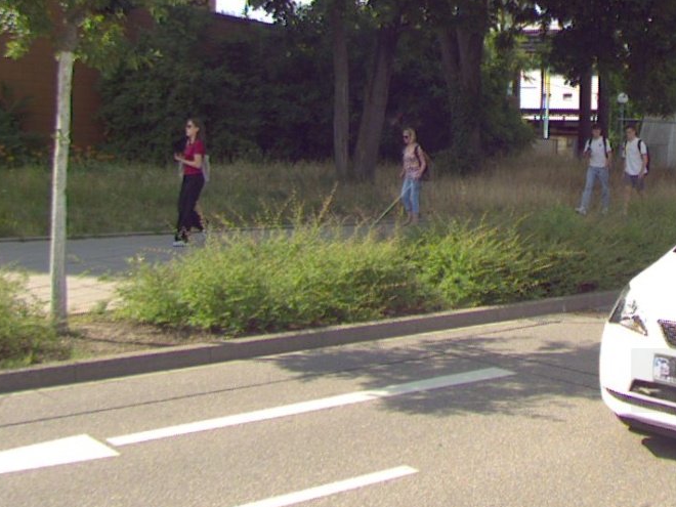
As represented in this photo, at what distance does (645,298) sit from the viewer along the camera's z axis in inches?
214

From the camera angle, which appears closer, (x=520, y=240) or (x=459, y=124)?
(x=520, y=240)

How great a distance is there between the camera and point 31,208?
1466cm

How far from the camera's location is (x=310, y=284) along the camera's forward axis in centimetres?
890

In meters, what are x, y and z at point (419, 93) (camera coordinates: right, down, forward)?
(2.45, -4.59, 30.06)

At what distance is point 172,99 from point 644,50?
12.7 metres

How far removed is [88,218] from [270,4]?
6693mm

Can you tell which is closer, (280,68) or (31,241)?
(31,241)

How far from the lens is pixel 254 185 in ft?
68.2

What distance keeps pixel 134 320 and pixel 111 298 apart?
14.8 inches

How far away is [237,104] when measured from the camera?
94.7 feet

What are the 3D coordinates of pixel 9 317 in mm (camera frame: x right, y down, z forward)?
(-2325, 420, 7764)

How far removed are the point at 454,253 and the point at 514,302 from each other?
2.45 ft

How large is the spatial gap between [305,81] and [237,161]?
916 centimetres

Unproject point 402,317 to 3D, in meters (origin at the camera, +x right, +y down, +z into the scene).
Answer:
(0.58, 0.53, 8.93)

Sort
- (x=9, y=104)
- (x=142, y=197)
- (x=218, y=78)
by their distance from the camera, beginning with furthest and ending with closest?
(x=218, y=78) > (x=9, y=104) > (x=142, y=197)

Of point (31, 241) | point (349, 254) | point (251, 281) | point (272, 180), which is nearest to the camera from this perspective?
point (251, 281)

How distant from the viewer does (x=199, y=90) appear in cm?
2704

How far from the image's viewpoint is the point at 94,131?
92.4ft

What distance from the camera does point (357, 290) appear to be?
30.0 feet

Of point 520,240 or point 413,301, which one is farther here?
point 520,240

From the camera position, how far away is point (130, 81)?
27.5 metres

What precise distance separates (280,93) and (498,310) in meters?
22.3
